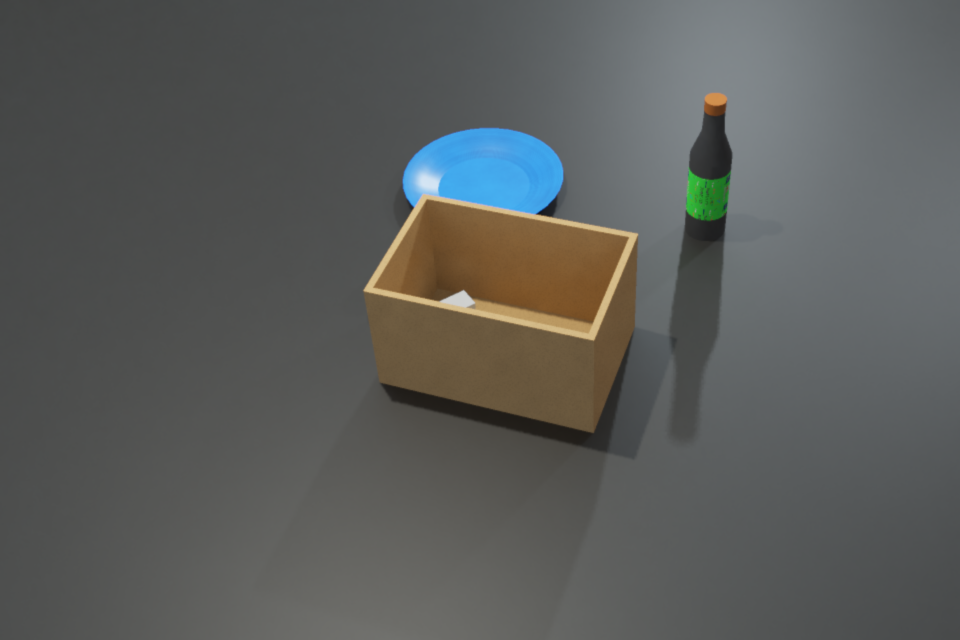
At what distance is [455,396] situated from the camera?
1642 millimetres

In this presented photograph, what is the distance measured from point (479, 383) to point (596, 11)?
3.237ft

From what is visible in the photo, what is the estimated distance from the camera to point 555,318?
174.0 cm

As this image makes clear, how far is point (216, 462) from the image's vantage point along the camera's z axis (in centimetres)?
159.7

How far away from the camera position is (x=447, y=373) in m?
1.614

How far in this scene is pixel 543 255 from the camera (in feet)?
5.503

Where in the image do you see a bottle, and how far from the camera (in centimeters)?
(709, 174), 175.3 centimeters

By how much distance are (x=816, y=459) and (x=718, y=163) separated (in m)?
0.448

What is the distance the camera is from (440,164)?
1996 millimetres

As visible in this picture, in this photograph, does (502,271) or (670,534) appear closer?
(670,534)

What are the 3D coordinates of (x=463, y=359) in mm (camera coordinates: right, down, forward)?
(-21, 50, 1583)

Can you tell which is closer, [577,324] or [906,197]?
[577,324]

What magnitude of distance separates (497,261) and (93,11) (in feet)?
3.849

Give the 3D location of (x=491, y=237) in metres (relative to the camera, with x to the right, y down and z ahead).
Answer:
(0.016, -0.112, 1.688)

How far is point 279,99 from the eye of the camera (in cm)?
217.1

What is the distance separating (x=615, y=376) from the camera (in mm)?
1660

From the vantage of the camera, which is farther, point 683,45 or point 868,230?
point 683,45

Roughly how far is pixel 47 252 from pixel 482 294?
27.06 inches
